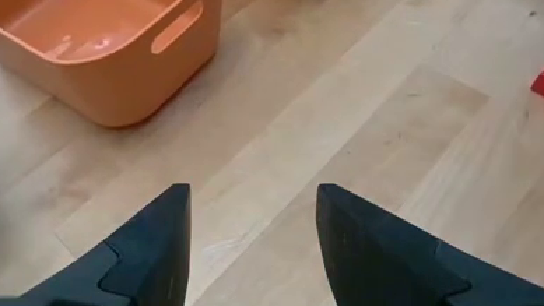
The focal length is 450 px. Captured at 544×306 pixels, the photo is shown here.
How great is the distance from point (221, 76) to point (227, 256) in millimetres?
136

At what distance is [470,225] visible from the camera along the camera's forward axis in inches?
10.21

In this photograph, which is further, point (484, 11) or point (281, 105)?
point (484, 11)

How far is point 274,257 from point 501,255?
0.376 feet

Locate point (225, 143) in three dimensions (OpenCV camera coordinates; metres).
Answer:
(-0.030, -0.006, 0.291)

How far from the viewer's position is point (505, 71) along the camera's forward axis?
0.321m

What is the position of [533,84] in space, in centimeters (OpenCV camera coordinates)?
(16.3, -4.4, 30.9)

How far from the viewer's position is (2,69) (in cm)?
33.5

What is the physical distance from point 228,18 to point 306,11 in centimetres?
6.2

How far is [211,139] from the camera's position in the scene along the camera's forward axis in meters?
0.293

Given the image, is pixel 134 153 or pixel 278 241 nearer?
pixel 278 241

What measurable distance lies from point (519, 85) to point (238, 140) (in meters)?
0.185

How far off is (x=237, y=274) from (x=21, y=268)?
12.3cm

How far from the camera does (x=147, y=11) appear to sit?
364 millimetres

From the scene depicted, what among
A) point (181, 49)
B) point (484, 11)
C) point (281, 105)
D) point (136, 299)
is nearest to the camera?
point (136, 299)

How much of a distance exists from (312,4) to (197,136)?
15.3 cm

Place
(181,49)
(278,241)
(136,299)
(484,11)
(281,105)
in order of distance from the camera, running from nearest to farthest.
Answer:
(136,299) → (278,241) → (181,49) → (281,105) → (484,11)

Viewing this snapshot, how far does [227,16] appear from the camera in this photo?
36.2cm

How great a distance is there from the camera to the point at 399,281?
2.76 inches

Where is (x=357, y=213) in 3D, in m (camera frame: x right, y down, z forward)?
(0.016, 0.011, 0.089)

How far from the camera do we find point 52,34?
1.157 ft

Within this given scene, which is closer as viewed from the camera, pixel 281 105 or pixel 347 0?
pixel 281 105

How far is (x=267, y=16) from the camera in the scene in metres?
0.360
